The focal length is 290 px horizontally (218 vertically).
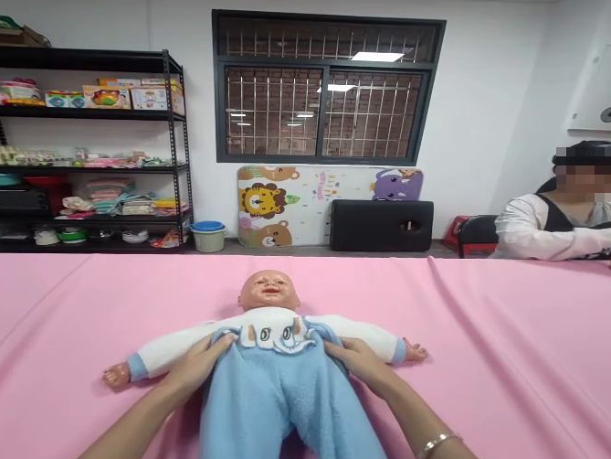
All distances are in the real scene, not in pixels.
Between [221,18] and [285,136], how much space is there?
122.9 centimetres

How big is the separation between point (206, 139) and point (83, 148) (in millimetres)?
1005

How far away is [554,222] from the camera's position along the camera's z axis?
1171 mm

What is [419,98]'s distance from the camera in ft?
7.836

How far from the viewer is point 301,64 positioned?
2.179 meters

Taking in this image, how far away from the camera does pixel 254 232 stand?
2.420 meters

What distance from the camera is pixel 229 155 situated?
87.12 inches

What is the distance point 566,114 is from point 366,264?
2649 millimetres

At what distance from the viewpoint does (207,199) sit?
7.817 ft

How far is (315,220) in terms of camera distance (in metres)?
2.481

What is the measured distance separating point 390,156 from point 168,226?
2.121 meters

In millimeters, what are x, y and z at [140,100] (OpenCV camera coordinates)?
(-1060, -1101, 1693)

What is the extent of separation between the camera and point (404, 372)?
50.4 centimetres

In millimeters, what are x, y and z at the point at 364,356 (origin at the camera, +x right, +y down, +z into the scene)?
(76, 218, 411)

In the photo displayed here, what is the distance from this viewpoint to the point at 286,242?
2541 millimetres

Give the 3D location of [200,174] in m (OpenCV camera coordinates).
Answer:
(-0.861, -0.600, 2.274)

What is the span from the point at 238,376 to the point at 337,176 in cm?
226.2

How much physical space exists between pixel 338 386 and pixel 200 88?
96.44 inches

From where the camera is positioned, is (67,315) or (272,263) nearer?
(67,315)
